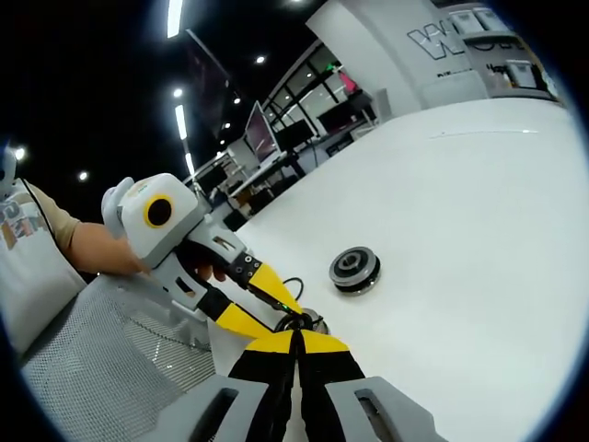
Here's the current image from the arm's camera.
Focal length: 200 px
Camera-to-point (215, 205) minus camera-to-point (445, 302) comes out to three hundred nineteen centimetres.
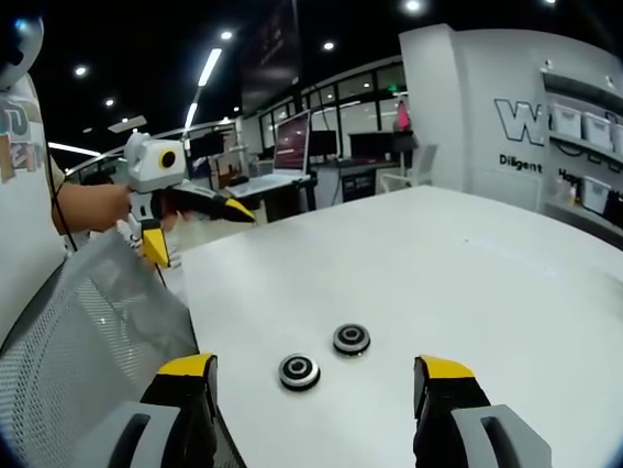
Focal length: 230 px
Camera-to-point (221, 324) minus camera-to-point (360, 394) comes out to eleven centimetres.
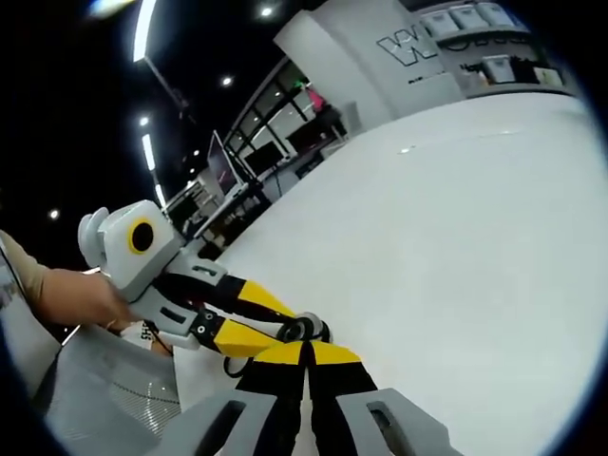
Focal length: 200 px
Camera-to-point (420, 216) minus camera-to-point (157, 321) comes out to eight centimetres.
